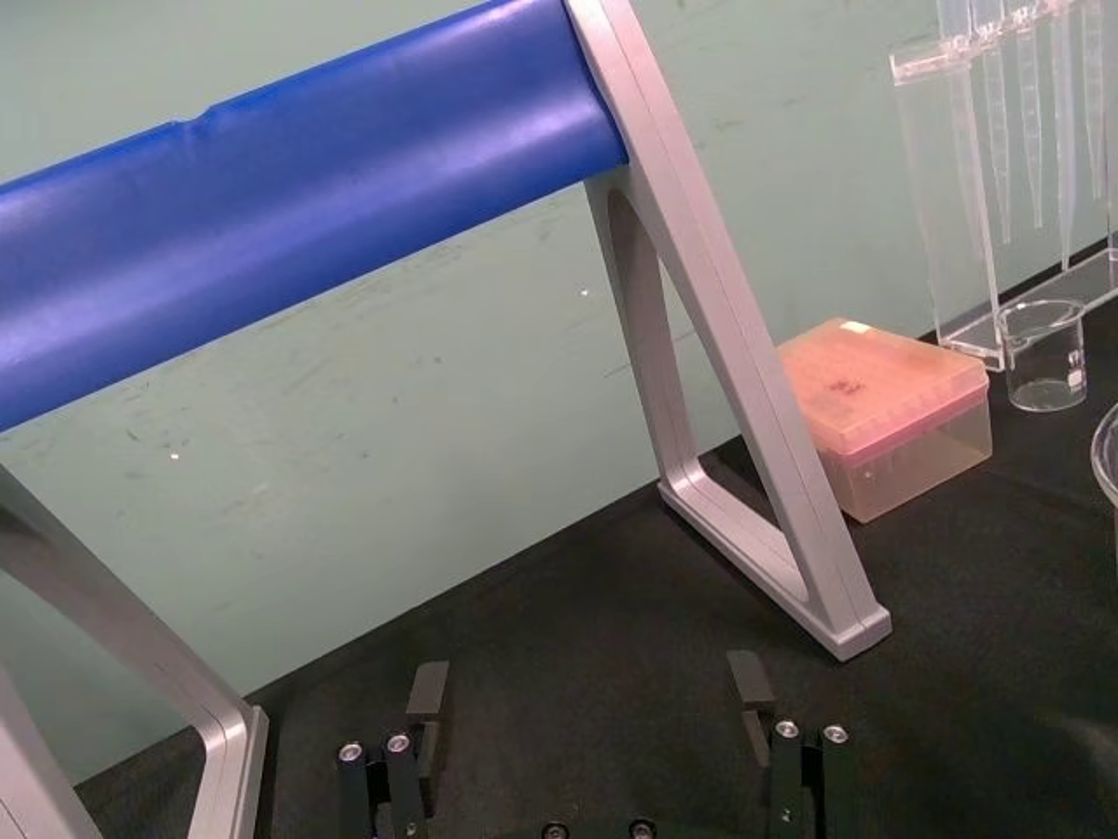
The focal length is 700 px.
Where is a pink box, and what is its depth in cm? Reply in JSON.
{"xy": [883, 411], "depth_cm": 29.3}
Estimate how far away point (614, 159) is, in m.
0.233
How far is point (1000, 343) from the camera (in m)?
0.324
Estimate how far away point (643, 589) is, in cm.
34.5
